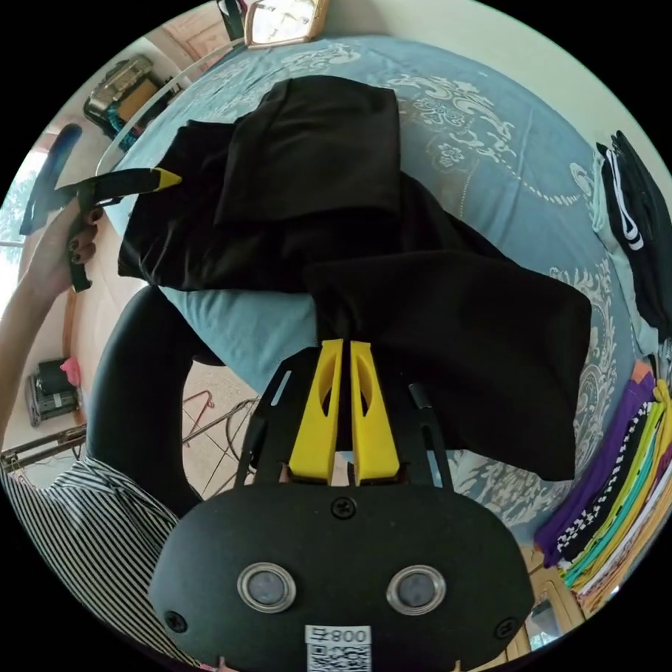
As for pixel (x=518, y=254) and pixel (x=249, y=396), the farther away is pixel (x=249, y=396).
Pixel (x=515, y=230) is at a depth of 17 cm.
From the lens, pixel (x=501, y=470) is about 16 cm away.
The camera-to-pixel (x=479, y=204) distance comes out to 17 cm.
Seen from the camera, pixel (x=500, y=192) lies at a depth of 17 cm.
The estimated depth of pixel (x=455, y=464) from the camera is 17 cm.
